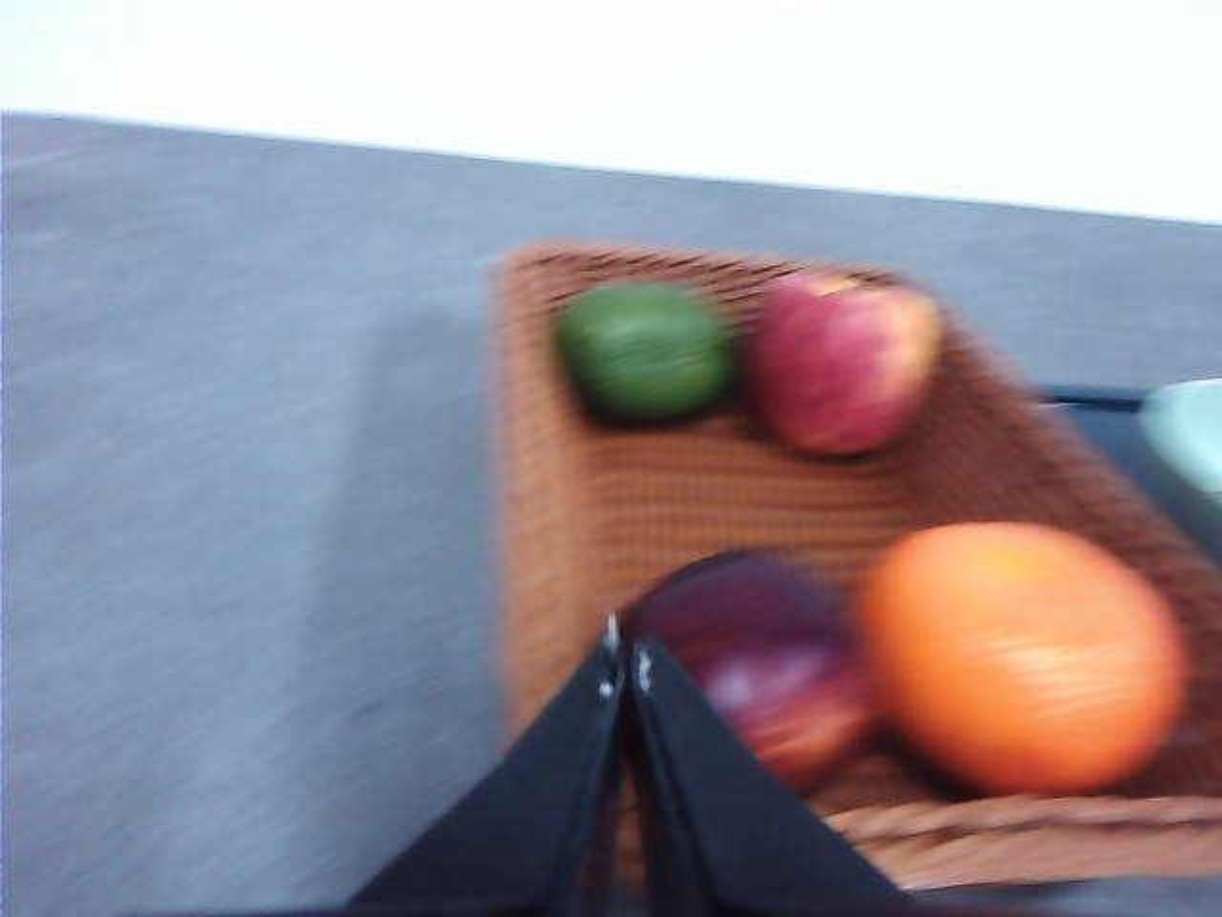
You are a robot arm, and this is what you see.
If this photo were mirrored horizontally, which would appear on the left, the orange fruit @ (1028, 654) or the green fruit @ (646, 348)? the orange fruit
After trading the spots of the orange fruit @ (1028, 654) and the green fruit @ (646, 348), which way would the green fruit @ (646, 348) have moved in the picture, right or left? right
